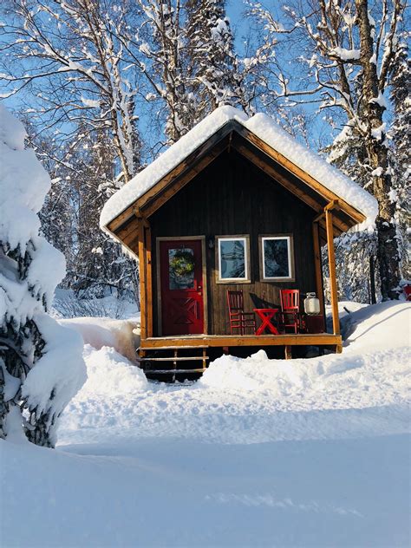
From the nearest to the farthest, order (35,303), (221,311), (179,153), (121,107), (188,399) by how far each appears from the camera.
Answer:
(35,303)
(188,399)
(179,153)
(221,311)
(121,107)

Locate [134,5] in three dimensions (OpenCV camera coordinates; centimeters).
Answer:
(-264, -1001, 1562)

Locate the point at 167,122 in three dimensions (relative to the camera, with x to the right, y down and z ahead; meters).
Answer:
(-1.54, -6.18, 17.11)

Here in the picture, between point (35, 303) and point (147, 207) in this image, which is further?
point (147, 207)

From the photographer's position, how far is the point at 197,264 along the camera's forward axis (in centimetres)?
1039

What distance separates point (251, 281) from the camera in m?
10.2

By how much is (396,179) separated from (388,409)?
13.7 m

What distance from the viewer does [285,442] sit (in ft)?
13.6

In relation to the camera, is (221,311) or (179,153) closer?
(179,153)

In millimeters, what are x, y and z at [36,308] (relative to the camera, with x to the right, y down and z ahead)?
(-1331, 270, 3307)

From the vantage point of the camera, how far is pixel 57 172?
19312 mm

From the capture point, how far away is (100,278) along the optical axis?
22.2m

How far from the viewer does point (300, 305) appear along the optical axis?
10.2 m

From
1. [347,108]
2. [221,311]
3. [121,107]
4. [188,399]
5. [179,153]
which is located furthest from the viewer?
[121,107]

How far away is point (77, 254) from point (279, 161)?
55.7 feet

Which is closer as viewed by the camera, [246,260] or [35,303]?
[35,303]

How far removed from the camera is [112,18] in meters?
15.3

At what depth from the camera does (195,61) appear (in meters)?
17.6

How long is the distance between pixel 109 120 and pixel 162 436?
14459 mm

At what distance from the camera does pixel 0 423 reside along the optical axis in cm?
285

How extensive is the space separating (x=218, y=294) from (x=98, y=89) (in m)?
11.1

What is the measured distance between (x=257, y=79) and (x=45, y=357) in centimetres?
1583

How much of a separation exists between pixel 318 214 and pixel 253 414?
5.97 meters
